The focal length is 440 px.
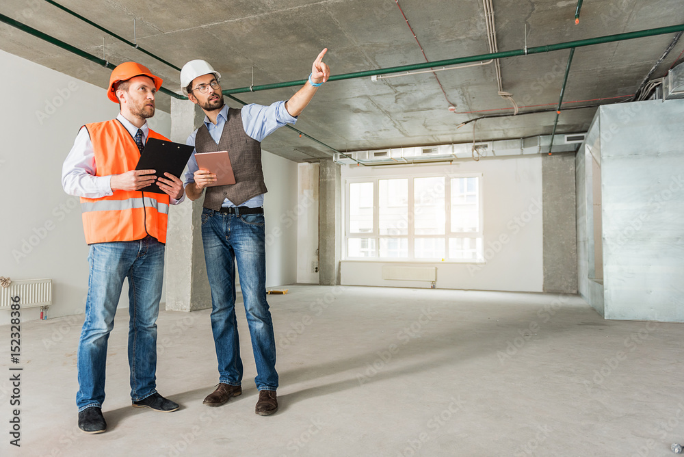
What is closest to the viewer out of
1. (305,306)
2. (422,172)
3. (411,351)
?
(411,351)

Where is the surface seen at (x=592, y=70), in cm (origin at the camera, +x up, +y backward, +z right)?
(188, -523, 299)

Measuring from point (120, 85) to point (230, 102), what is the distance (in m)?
4.51

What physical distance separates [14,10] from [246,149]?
135 inches

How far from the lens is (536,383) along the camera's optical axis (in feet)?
8.43

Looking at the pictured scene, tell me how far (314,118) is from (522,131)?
3809 millimetres

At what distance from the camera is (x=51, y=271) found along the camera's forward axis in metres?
5.02

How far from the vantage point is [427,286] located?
9.48m

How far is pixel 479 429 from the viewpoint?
1.88m

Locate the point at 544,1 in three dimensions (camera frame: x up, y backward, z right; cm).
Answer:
(191, -369, 170)

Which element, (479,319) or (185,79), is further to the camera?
(479,319)

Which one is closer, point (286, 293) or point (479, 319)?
point (479, 319)

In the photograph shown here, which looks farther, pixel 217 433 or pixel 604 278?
pixel 604 278

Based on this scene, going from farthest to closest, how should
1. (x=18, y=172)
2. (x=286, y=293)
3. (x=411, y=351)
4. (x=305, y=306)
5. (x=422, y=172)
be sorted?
(x=422, y=172)
(x=286, y=293)
(x=305, y=306)
(x=18, y=172)
(x=411, y=351)

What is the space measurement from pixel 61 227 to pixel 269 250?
186 inches

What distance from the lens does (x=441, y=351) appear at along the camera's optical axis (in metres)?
3.37

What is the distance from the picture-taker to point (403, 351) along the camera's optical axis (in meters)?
3.37

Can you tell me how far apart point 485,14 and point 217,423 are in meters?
3.80

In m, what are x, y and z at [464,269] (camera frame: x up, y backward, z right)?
(-0.87, -9.28, 2.60)

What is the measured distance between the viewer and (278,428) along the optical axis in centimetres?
184

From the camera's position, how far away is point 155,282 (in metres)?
2.03

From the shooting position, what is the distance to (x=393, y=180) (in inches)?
399

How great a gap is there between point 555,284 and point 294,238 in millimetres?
5746
